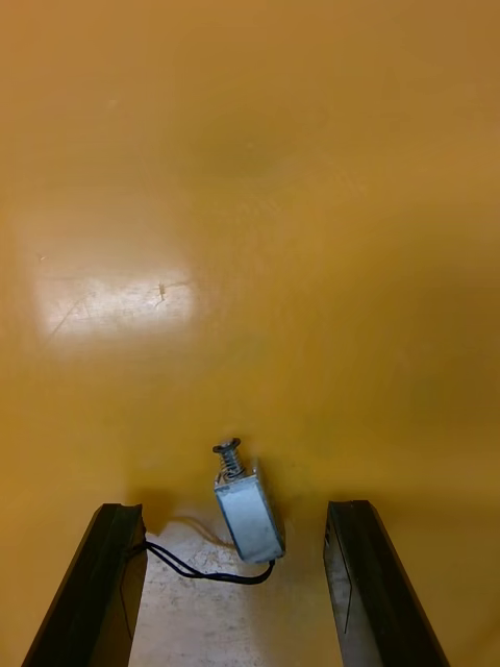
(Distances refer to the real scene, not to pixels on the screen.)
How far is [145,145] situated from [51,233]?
3.2 cm

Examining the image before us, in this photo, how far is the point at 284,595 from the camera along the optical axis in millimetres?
105

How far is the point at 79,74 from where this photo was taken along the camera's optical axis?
0.324 feet

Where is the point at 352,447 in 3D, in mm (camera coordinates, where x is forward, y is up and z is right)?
(100, -30, 28)

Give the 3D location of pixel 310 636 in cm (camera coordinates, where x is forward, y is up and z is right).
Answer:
(10.6, -8.2, 1.9)

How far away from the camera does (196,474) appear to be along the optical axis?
0.10 metres

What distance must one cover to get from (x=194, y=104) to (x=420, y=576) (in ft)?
0.42

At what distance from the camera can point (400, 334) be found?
0.316 feet

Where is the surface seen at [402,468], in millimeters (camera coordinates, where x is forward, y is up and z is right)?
(99, -35, 40)

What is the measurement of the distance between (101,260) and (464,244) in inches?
3.40

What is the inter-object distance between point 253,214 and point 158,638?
11.6cm

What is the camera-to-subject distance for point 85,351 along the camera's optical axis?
105 mm

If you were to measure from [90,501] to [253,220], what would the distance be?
0.279 ft

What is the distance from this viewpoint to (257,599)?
0.11 meters

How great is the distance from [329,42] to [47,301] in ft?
0.30

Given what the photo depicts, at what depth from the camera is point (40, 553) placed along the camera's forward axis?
0.11 m

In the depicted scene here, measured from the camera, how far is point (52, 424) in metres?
0.11

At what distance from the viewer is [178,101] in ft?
0.32
